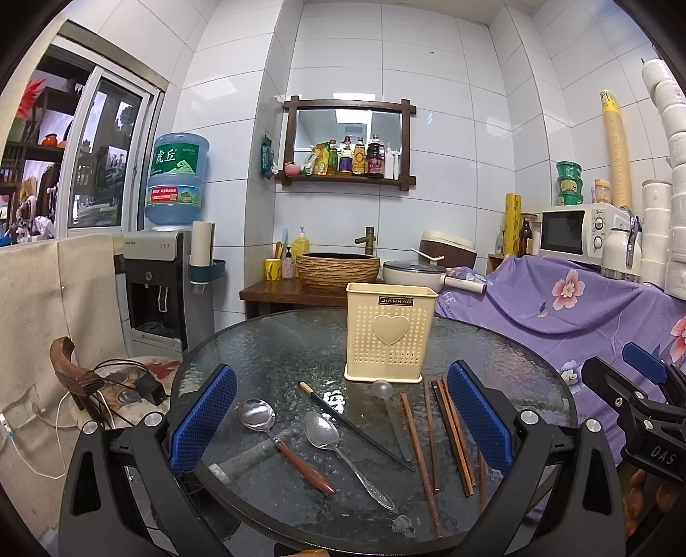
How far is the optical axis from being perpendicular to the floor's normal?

Approximately 9°.

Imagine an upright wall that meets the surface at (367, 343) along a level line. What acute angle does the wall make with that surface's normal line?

Approximately 86°.

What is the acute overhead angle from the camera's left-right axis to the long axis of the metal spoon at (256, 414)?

Approximately 44°.

